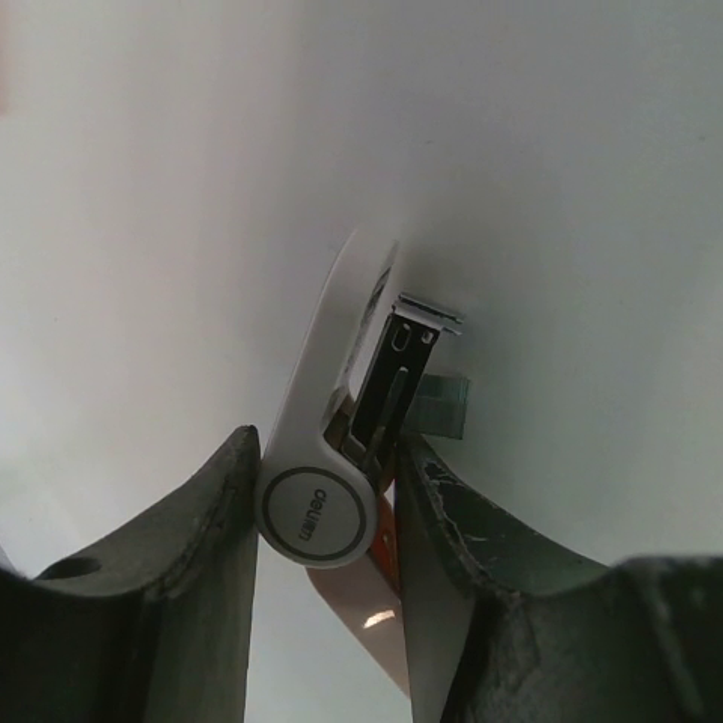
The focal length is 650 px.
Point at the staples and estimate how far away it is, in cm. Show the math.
Position in the image: (442, 407)
Edges: (432, 436), (441, 375)
Size in the image = sqrt((441 - 432)^2 + (436 - 375)^2) = 62 px
Physical size: about 1.3 cm
Depth = focal length * physical size / size in the image = 650 * 1.3 / 62 = 13.6 cm
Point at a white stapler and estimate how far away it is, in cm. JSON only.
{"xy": [318, 452], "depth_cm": 12.6}
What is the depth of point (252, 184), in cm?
16.1
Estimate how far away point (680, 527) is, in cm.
11.2
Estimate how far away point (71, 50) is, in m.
0.199
